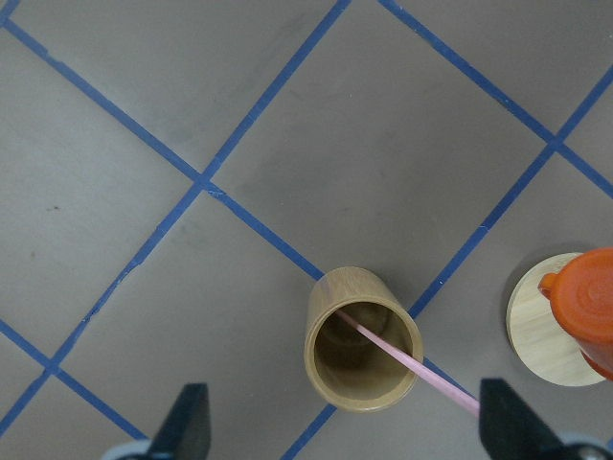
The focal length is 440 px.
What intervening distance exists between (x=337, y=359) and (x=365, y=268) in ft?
0.300

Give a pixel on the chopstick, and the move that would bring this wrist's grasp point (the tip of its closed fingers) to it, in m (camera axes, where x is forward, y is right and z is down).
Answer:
(413, 362), offset (0.139, 0.057, 0.031)

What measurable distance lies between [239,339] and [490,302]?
24.5cm

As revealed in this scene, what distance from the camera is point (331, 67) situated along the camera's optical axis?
41.3cm

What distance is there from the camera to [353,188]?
0.420 metres

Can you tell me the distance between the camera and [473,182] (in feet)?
1.373

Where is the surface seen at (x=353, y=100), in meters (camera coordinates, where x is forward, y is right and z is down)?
(0.415, 0.039, -0.119)

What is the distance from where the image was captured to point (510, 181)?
0.418m

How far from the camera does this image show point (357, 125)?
416 millimetres

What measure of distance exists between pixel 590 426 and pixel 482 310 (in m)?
0.161

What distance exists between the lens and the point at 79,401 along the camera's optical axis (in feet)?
1.435

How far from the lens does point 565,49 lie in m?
0.409

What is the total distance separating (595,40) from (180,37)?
1.267 feet

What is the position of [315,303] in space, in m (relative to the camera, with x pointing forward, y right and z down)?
(0.352, 0.003, 0.061)

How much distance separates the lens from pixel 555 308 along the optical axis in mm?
290
